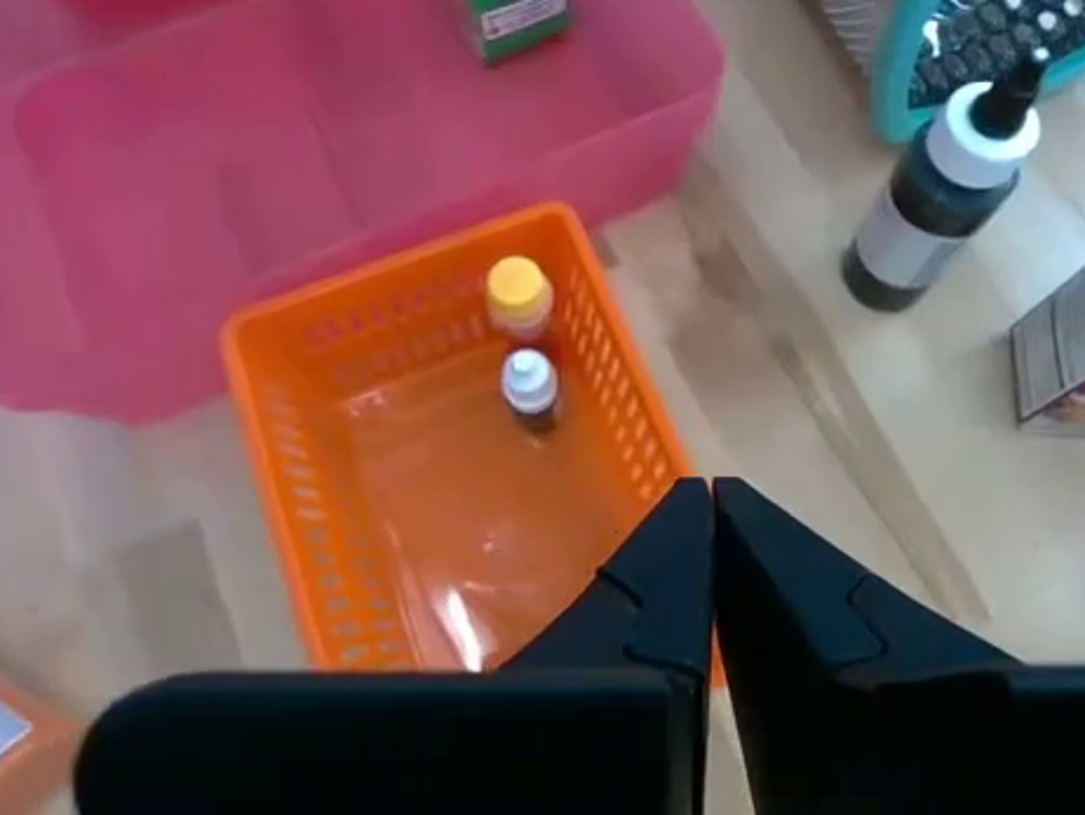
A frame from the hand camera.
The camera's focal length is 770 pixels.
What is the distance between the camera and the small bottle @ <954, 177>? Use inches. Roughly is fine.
The small bottle @ <954, 177> is at a depth of 9 in.
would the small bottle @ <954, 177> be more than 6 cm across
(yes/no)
no
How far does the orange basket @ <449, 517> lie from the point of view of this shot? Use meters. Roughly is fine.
Along the camera's viewing axis, the orange basket @ <449, 517> is 0.26 m out.
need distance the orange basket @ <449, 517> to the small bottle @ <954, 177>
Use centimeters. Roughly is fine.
The straight-line distance between the orange basket @ <449, 517> and the small bottle @ <954, 177> is 19 cm.
